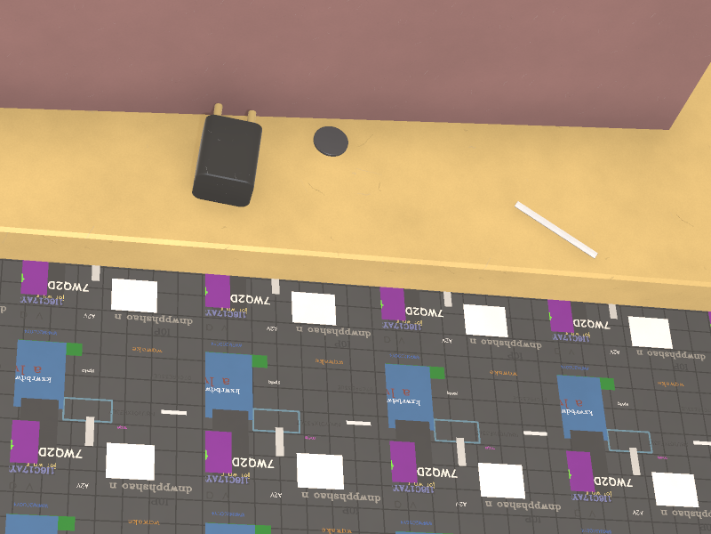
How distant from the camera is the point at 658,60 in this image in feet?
3.216

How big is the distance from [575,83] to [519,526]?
2.630 feet

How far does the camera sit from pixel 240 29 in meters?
0.913

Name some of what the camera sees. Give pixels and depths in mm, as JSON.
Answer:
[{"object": "coin", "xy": [331, 141], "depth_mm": 979}]

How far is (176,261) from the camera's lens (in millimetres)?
938

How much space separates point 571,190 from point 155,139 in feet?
0.792

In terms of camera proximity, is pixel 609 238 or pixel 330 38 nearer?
pixel 330 38

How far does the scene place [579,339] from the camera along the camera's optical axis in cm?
183.9

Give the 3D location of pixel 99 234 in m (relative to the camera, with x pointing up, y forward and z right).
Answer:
(0.017, 0.916, -0.135)

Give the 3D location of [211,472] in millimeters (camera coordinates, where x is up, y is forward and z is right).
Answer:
(-197, 1664, -138)

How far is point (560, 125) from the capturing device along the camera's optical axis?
102.4 cm

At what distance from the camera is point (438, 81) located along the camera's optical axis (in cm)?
97.3

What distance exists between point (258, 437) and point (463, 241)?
30.24 inches

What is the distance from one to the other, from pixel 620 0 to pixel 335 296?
90.3cm

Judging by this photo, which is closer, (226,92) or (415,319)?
(226,92)

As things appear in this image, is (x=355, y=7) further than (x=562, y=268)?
No

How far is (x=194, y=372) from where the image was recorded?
1.718 meters

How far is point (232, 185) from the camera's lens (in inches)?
36.52
